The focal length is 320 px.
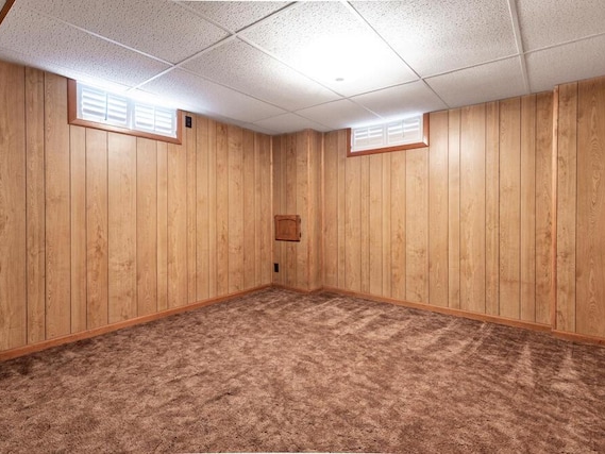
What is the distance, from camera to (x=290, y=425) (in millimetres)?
1683

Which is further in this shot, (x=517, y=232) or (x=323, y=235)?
(x=323, y=235)

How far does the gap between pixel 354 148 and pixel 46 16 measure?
133 inches

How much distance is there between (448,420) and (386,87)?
266 cm

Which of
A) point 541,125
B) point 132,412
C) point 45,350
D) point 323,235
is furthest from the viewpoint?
point 323,235

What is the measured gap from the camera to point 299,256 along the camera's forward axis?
4633 mm

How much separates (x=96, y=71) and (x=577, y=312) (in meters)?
4.62

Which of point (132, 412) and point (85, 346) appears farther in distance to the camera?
point (85, 346)

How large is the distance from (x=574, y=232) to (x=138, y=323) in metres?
4.26

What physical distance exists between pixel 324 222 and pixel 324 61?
2551 millimetres

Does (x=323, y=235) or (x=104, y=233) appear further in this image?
(x=323, y=235)

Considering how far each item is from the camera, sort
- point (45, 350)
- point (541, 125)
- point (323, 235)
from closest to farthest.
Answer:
point (45, 350)
point (541, 125)
point (323, 235)

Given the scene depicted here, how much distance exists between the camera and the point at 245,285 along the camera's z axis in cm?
446

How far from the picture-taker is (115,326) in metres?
3.04

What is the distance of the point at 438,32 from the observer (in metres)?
2.06

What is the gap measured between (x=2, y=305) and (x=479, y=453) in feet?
10.9

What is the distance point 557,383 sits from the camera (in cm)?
213

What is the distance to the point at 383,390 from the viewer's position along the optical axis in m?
2.03

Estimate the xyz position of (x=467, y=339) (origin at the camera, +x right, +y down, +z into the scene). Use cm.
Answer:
(149, 102, 289)

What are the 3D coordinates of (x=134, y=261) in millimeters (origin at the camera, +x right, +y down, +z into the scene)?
(-1741, 352, 3223)

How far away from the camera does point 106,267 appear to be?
118 inches

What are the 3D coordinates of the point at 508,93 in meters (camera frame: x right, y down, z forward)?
(2.01, -1.31, 3.12)

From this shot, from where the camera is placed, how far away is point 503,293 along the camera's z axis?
3.35 meters
